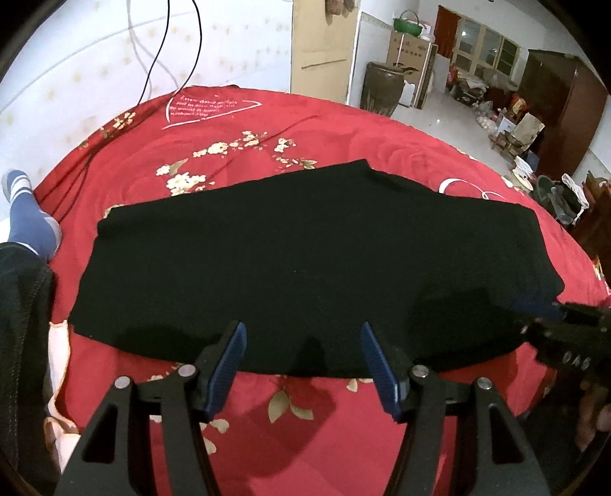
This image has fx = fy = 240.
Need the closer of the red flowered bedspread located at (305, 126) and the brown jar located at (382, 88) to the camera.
red flowered bedspread
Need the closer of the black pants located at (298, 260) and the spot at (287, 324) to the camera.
spot at (287, 324)
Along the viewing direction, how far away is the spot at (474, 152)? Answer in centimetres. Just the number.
166.5
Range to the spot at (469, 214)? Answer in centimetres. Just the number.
23.7
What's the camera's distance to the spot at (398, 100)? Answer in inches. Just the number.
59.4
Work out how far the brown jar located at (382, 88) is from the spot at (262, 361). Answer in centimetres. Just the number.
203.1
